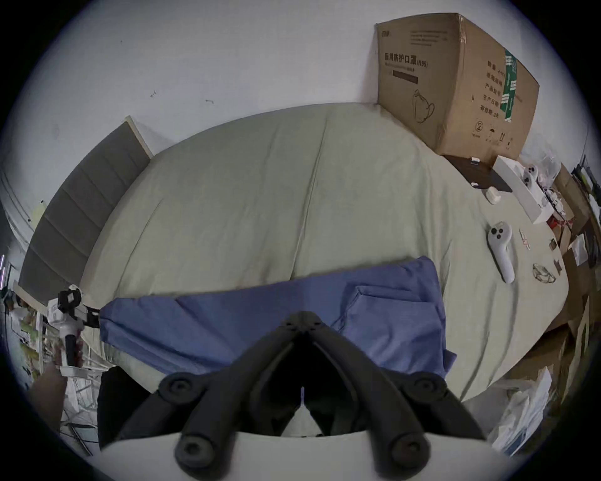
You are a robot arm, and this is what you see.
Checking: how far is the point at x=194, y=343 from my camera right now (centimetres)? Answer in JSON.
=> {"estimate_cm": 21.8}
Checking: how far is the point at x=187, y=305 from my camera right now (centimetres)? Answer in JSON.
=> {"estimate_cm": 25.7}
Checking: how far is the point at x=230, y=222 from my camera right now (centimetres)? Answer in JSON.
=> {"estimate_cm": 34.7}
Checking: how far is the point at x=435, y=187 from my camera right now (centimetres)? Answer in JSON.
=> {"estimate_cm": 32.7}
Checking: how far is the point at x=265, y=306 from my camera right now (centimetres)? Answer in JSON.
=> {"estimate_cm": 23.8}
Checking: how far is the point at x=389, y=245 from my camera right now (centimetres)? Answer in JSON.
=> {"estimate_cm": 26.9}
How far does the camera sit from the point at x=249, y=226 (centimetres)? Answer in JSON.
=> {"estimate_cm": 33.2}
